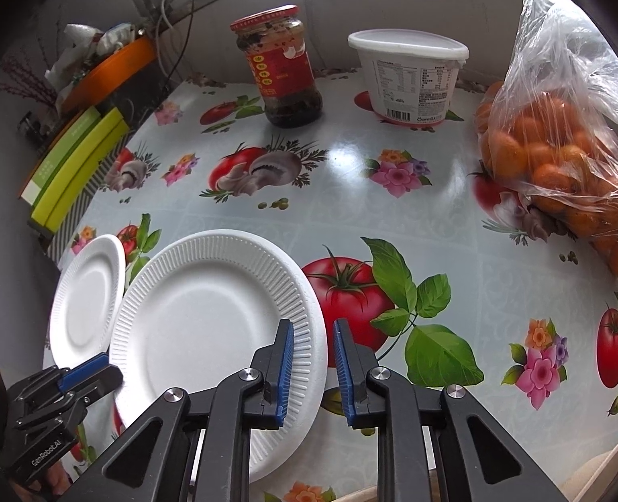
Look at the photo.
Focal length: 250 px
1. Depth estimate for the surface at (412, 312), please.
Roughly 12.9cm from the viewpoint.
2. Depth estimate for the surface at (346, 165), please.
Roughly 19.8cm from the viewpoint.
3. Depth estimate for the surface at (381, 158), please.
Roughly 19.5cm from the viewpoint.
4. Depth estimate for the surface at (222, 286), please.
Roughly 15.7cm from the viewpoint.
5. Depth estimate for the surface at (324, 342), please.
Roughly 11.7cm from the viewpoint.
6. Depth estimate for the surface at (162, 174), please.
Roughly 27.4cm from the viewpoint.
